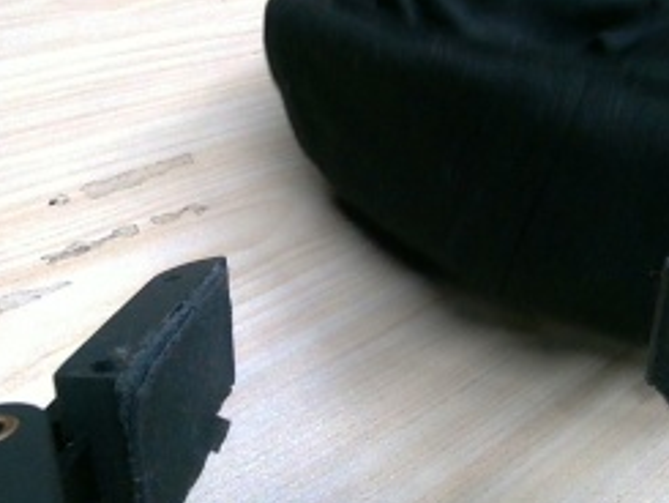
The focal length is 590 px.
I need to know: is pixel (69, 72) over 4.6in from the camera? yes
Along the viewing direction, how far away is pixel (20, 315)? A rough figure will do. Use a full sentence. The distance between the camera and pixel (20, 315) comes out to 7in.
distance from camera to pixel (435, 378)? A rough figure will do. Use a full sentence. The distance between the lens and pixel (435, 378) is 7in.
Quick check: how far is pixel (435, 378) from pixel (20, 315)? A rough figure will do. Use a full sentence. The vector from pixel (435, 378) to pixel (20, 315) has a length of 5in.
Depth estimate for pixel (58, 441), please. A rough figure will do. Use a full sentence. The distance between the camera and pixel (58, 441) comes out to 3in.
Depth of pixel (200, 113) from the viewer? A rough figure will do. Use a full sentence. Pixel (200, 113) lies at roughly 10in from the camera.
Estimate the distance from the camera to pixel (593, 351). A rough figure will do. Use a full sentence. Pixel (593, 351) is at a depth of 7in.
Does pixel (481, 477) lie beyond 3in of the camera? yes
